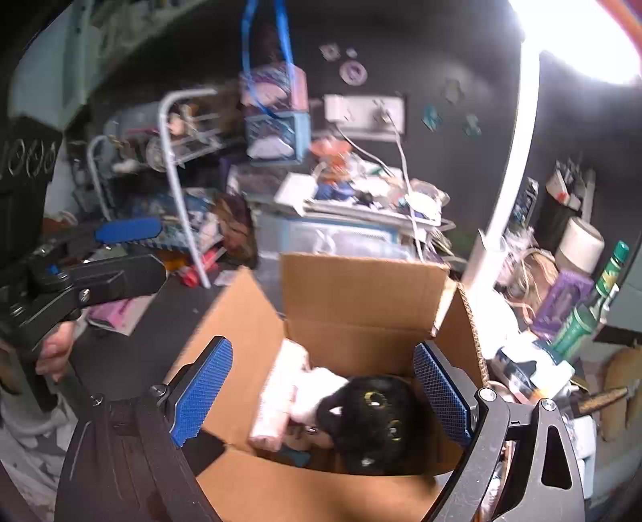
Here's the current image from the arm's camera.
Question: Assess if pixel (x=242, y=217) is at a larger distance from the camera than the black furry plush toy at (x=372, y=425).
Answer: Yes

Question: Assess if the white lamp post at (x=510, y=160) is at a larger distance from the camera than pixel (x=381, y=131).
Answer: No

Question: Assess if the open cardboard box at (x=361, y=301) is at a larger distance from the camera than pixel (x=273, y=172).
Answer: No

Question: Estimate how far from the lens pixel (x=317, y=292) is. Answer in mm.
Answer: 220 mm

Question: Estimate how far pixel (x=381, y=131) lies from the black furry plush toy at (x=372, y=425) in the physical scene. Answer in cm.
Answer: 47.7 cm

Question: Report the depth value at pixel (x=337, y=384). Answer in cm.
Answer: 21.3 cm

